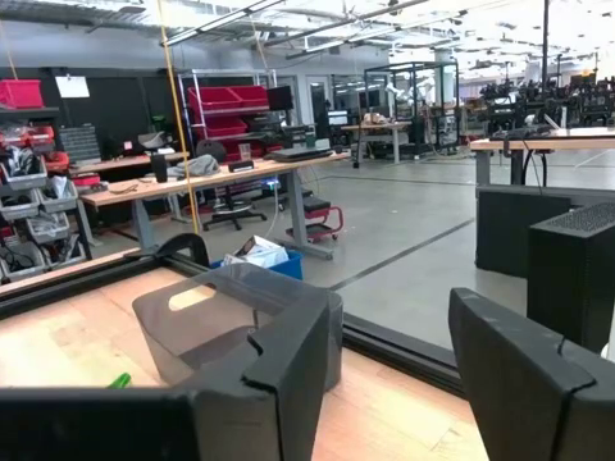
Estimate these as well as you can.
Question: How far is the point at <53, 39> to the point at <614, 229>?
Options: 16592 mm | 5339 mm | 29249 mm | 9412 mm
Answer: 5339 mm

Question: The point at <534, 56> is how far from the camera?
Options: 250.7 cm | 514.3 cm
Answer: 514.3 cm

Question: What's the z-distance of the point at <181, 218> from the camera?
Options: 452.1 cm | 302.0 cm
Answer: 452.1 cm

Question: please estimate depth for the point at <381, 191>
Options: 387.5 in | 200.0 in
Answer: 200.0 in

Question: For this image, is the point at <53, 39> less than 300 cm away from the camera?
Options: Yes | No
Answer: No

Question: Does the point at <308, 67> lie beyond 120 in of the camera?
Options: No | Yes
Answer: Yes

